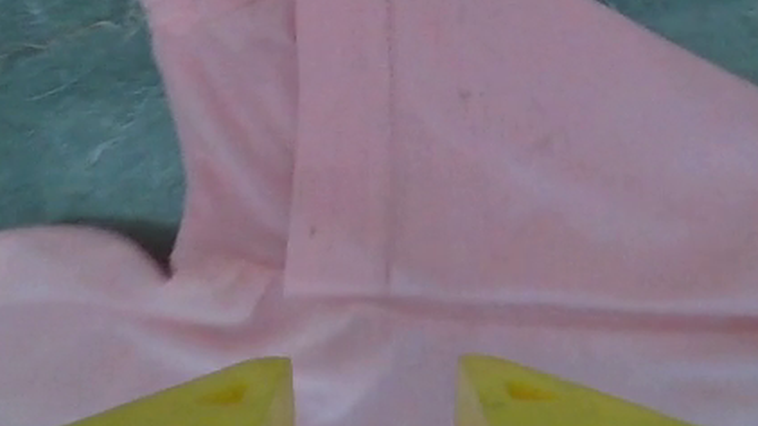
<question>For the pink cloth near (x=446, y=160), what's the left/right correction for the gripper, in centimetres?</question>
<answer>1.7 cm to the right</answer>
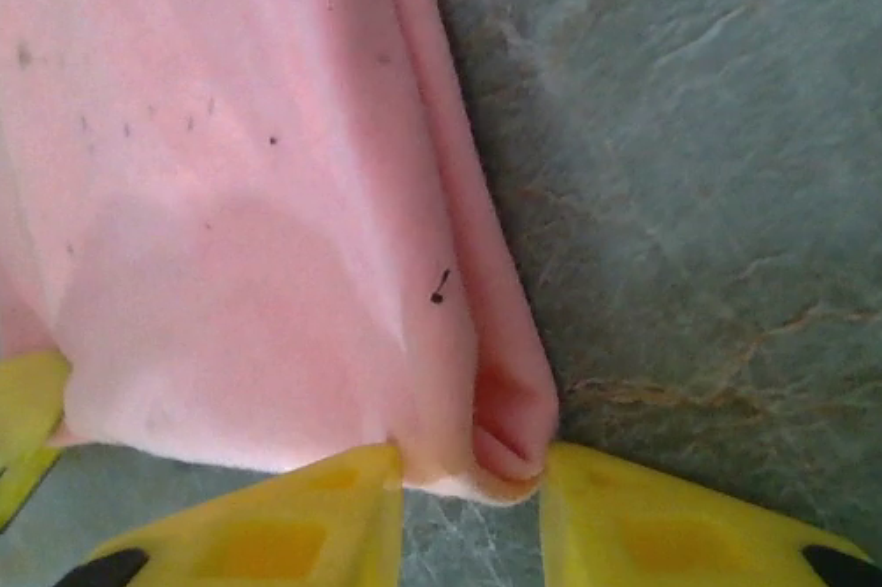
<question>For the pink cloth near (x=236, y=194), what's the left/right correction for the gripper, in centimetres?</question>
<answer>4.1 cm to the left</answer>
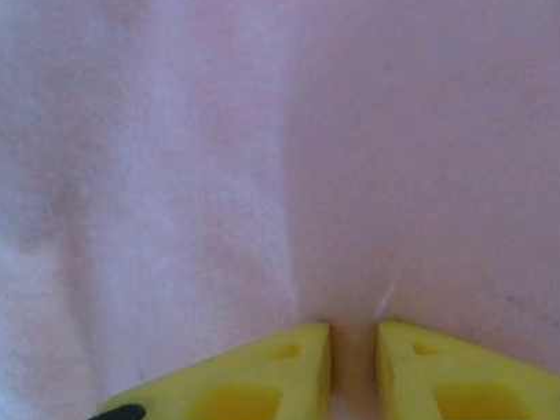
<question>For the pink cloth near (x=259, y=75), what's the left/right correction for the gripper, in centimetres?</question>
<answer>1.8 cm to the left</answer>
